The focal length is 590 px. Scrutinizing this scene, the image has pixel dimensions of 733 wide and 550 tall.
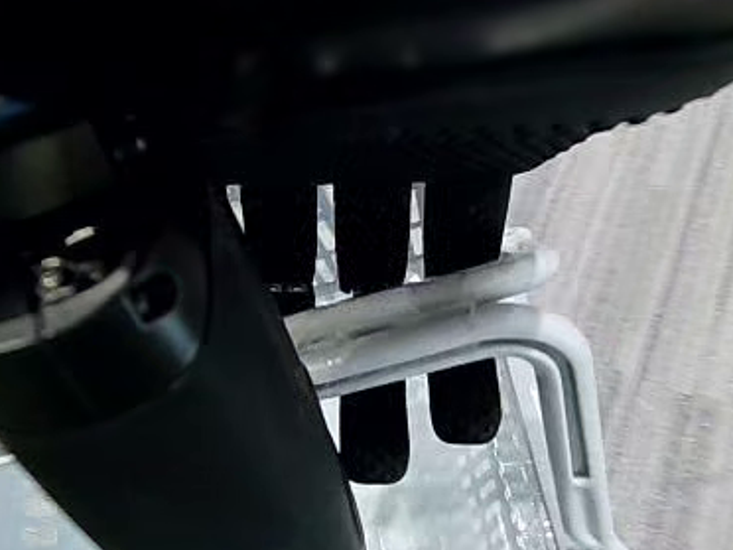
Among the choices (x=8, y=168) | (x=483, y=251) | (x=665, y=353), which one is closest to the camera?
(x=8, y=168)

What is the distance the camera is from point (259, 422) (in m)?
0.06

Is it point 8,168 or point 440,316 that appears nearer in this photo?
point 8,168

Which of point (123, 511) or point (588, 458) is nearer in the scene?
point (123, 511)

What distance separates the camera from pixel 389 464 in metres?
0.12

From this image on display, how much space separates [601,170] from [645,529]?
470 millimetres

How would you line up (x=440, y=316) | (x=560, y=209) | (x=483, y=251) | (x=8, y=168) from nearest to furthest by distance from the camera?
1. (x=8, y=168)
2. (x=440, y=316)
3. (x=483, y=251)
4. (x=560, y=209)

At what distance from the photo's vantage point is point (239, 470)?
61 mm

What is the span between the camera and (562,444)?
0.426 ft

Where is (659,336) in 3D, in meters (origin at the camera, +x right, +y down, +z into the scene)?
(0.330, 0.072, 0.697)

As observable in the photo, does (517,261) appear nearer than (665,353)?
Yes

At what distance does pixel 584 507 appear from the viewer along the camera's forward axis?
0.15 metres

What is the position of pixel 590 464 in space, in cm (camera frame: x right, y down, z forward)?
(5.1, 4.4, 13.5)

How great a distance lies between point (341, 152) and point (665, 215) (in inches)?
32.13

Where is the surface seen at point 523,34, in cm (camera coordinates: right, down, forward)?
(1.3, -2.0, 5.6)

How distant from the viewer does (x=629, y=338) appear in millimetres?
697

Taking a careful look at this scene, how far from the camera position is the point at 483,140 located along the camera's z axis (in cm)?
7.3

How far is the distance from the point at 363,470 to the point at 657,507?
22.39 inches

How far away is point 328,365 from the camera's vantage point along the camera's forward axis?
0.299 feet

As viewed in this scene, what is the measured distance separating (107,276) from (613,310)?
73.7 centimetres

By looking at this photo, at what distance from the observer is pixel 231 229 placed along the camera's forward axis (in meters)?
0.06

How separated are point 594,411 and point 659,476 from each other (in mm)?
573

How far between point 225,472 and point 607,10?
0.06 metres
